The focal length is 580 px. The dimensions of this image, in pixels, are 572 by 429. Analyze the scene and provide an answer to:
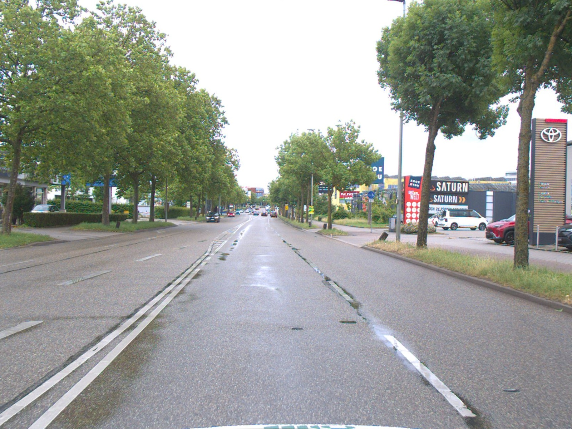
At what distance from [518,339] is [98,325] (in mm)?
5437

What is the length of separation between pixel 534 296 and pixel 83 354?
7981 mm

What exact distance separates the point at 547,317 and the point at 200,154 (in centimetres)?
4353

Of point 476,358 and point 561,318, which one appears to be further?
point 561,318

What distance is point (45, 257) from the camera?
19.0 m

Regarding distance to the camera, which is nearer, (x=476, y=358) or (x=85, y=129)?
(x=476, y=358)

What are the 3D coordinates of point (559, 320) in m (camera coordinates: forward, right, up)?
(8.45, 3.97, -1.47)

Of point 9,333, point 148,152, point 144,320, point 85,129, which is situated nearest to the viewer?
point 9,333

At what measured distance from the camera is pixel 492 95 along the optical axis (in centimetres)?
1908

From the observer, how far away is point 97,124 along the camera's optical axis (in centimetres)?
2647

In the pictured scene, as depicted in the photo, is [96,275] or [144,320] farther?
[96,275]

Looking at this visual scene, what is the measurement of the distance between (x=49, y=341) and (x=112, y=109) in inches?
1004

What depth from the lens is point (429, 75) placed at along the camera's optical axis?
17.5 meters

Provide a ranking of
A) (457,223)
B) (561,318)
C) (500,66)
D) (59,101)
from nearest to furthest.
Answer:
(561,318) < (500,66) < (59,101) < (457,223)

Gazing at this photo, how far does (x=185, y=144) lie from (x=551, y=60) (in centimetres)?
3908

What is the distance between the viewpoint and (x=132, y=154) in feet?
152

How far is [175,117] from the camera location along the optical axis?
139ft

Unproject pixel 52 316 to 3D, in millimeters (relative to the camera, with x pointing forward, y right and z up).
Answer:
(8526, -3462, -1440)

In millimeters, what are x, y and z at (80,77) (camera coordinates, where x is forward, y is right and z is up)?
(28086, -10039, 6390)

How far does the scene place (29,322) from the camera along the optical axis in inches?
318

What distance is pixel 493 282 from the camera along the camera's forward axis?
485 inches

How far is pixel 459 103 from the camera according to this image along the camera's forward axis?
2007cm

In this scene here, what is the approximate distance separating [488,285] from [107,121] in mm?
23373
